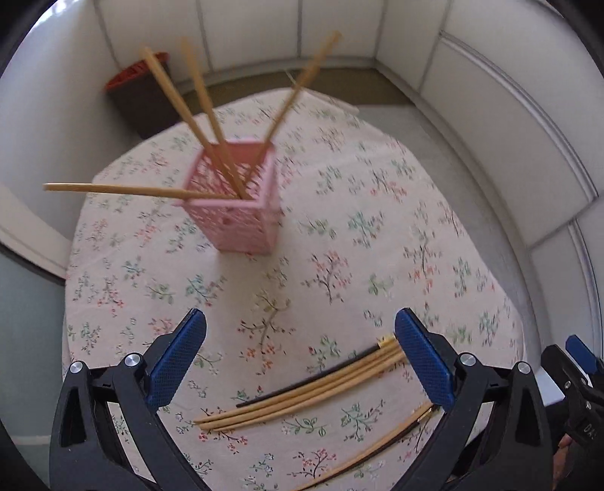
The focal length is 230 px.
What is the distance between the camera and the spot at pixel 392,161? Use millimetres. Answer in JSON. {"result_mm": 319}
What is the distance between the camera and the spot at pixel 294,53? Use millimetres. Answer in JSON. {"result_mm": 809}
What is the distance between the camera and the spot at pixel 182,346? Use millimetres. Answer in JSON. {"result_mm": 82}
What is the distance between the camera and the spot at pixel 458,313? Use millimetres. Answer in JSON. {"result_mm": 230}
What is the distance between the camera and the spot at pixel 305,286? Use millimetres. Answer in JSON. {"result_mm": 243}
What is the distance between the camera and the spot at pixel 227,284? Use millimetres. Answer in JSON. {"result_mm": 242}
